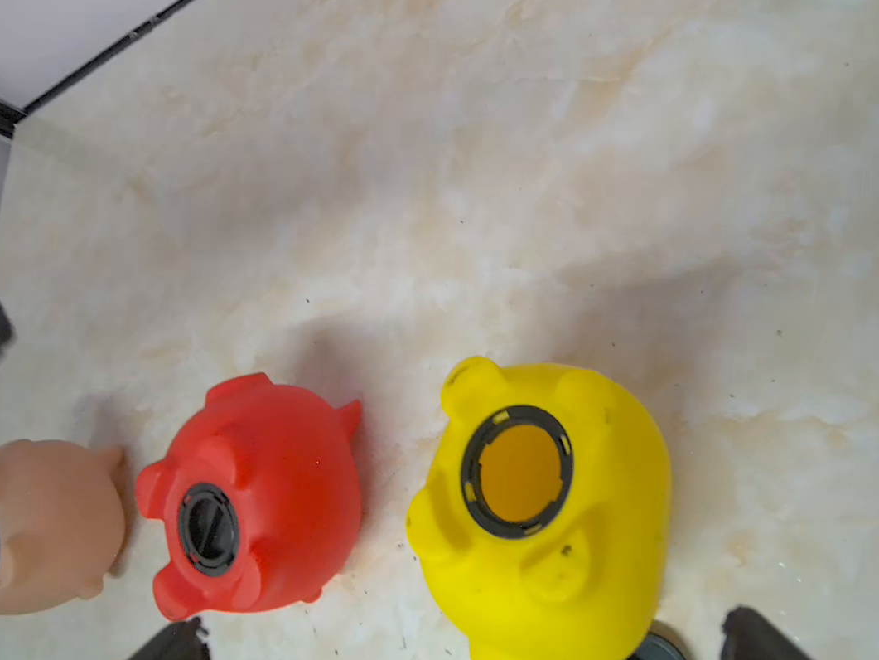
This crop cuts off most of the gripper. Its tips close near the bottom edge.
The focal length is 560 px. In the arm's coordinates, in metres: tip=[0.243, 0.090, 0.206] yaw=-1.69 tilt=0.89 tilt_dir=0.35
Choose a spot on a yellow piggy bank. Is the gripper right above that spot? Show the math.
Yellow piggy bank: pixel (540, 510)
Where the gripper would land: (629, 584)
Gap right in the image ≈ -0.030 m
Gap up in the image ≈ 0.023 m
Image right, in the arm's axes = (cos(yaw), sin(yaw)) = (cos(-1.69), sin(-1.69)) = (-0.119, -0.993)
Image up, in the arm's axes = (-sin(yaw), cos(yaw)) = (0.993, -0.119)
Move = gap right * image right + gap up * image up = -0.030 * (-0.119, -0.993) + 0.023 * (0.993, -0.119) = (0.026, 0.027) m
Target = tip + move = (0.243, 0.090) + (0.026, 0.027) = (0.269, 0.117) m
Distance to move = sqrt(0.026^2 + 0.027^2) = 0.037 m
Lined up (within 0.02 m)? 0.037 >= 0.02, so no
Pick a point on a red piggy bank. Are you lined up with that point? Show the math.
Red piggy bank: pixel (253, 489)
Where the gripper would land: (629, 584)
Gap right in the image ≈ -0.172 m
Gap up in the image ≈ 0.031 m
Image right, in the arm's axes = (cos(yaw), sin(yaw)) = (cos(-1.69), sin(-1.69)) = (-0.119, -0.993)
Image up, in the arm's axes = (-sin(yaw), cos(yaw)) = (0.993, -0.119)
Move = gap right * image right + gap up * image up = -0.172 * (-0.119, -0.993) + 0.031 * (0.993, -0.119) = (0.051, 0.167) m
Target = tip + move = (0.243, 0.090) + (0.051, 0.167) = (0.294, 0.257) m
Distance to move = sqrt(0.051^2 + 0.167^2) = 0.175 m
Lined up (within 0.02 m)? 0.175 >= 0.02, so no
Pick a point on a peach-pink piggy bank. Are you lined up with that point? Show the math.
Peach-pink piggy bank: pixel (31, 531)
Where the gripper would land: (629, 584)
Gap right in the image ≈ -0.404 m
Gap up in the image ≈ 0.007 m
Image right, in the arm's axes = (cos(yaw), sin(yaw)) = (cos(-1.69), sin(-1.69)) = (-0.119, -0.993)
Image up, in the arm's axes = (-sin(yaw), cos(yaw)) = (0.993, -0.119)
Move = gap right * image right + gap up * image up = -0.404 * (-0.119, -0.993) + 0.007 * (0.993, -0.119) = (0.055, 0.400) m
Target = tip + move = (0.243, 0.090) + (0.055, 0.400) = (0.298, 0.490) m
Distance to move = sqrt(0.055^2 + 0.400^2) = 0.404 m
Lined up (within 0.02 m)? 0.404 >= 0.02, so no
